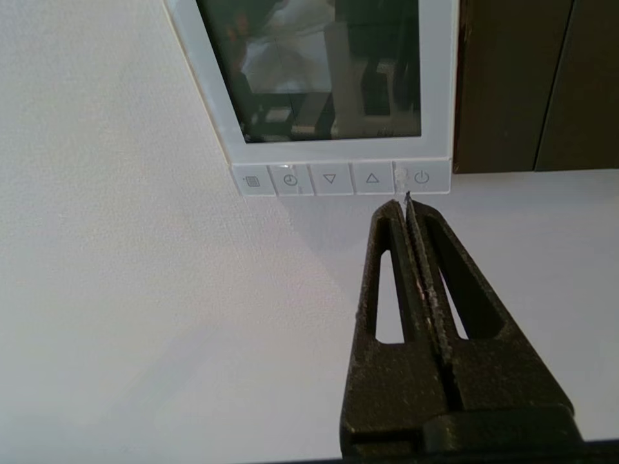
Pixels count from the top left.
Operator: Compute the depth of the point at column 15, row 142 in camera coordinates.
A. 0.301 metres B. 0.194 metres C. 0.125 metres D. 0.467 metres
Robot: B
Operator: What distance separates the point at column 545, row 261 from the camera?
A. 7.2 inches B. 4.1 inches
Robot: A
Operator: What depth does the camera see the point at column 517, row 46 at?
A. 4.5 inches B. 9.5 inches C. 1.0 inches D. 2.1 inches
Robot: A
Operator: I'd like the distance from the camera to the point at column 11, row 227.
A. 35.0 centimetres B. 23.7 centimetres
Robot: B
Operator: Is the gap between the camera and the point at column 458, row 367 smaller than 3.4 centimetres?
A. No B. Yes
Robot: A
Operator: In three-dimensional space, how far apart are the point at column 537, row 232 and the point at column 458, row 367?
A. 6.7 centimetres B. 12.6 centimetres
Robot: B
